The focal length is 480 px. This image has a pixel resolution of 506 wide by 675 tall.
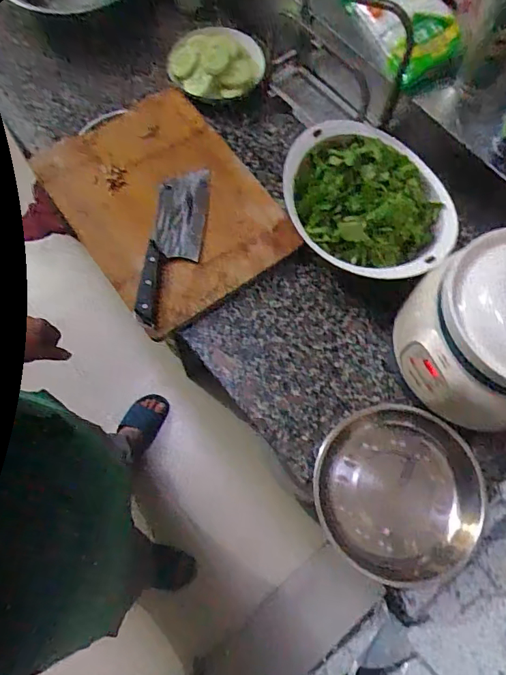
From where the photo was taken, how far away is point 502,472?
68.6 cm

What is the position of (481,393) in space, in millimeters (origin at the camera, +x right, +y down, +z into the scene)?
(275, 67, 577)

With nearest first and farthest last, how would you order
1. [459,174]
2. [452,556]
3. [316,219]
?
[452,556] < [316,219] < [459,174]

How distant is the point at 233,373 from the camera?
2.356 ft

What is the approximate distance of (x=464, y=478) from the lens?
0.667 metres

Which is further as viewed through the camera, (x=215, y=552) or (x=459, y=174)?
(x=215, y=552)

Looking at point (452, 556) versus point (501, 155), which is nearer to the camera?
point (452, 556)

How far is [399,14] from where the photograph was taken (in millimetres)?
698

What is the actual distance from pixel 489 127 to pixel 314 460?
1.798 ft

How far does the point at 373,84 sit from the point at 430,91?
0.113 m

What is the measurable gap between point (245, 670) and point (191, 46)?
1.441 metres

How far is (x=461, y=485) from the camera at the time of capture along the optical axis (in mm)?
666

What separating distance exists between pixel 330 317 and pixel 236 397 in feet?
0.640

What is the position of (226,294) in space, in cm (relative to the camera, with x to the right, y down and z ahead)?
(-4.2, -6.7, 74.4)

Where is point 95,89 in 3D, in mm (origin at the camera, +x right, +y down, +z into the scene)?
(-286, -448, 867)

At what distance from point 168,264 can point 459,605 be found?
0.630 meters

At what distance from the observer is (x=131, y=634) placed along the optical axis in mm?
1300

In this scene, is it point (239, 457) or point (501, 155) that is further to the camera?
point (239, 457)

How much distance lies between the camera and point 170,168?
2.672 ft

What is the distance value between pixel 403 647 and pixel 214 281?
56.8cm

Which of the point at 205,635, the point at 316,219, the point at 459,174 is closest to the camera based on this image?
the point at 316,219

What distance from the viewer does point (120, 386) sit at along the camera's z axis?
140.5 cm

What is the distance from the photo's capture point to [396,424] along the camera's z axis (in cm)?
69.1
